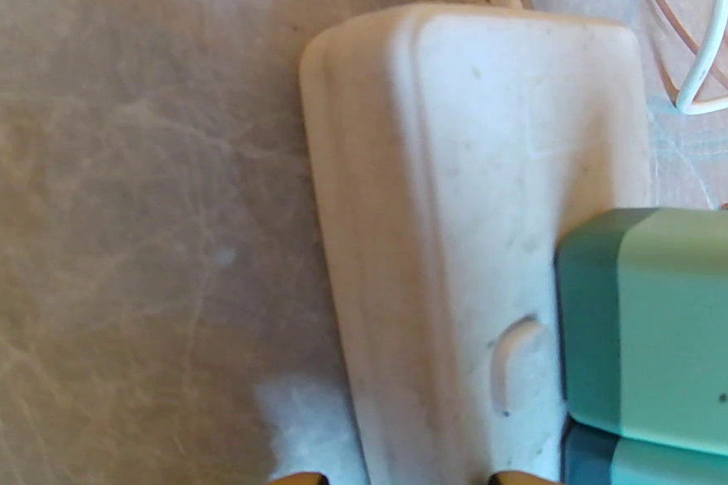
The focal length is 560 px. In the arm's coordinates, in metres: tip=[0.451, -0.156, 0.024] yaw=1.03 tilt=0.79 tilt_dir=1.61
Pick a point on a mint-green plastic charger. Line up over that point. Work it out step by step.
Mint-green plastic charger: at (684, 311)
Going straight down, the gripper lands at: (317, 437)
Offset right in the image: about 0.032 m
Offset up in the image: about 0.030 m
Image right, in the arm's axes = (cos(yaw), sin(yaw)) = (cos(1.03), sin(1.03)) = (0.515, 0.857)
Image up, in the arm's axes = (-sin(yaw), cos(yaw)) = (-0.857, 0.515)
Move = offset right * image right + offset up * image up = 0.032 * (0.515, 0.857) + 0.030 * (-0.857, 0.515) = (-0.009, 0.043) m
Target = tip + move = (0.451, -0.156) + (-0.009, 0.043) = (0.442, -0.113) m
Distance to move = sqrt((-0.009)^2 + 0.043^2) = 0.044 m
Lined up to begin with (within 0.02 m)? 0.044 >= 0.02, so no
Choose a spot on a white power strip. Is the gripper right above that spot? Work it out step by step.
White power strip: at (469, 132)
Going straight down, the gripper lands at: (317, 437)
Offset right in the image: about 0.006 m
Offset up in the image: about 0.058 m
Image right, in the arm's axes = (cos(yaw), sin(yaw)) = (cos(1.03), sin(1.03)) = (0.515, 0.857)
Image up, in the arm's axes = (-sin(yaw), cos(yaw)) = (-0.857, 0.515)
Move = offset right * image right + offset up * image up = 0.006 * (0.515, 0.857) + 0.058 * (-0.857, 0.515) = (-0.047, 0.035) m
Target = tip + move = (0.451, -0.156) + (-0.047, 0.035) = (0.404, -0.121) m
Distance to move = sqrt((-0.047)^2 + 0.035^2) = 0.059 m
Lined up (within 0.02 m)? 0.059 >= 0.02, so no
